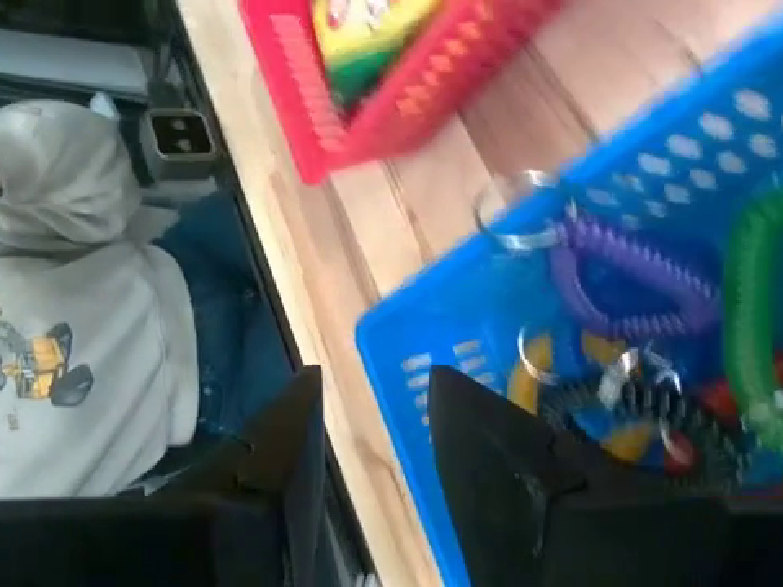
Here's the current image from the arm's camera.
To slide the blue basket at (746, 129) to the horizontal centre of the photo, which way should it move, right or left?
left
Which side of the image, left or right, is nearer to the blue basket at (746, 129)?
right
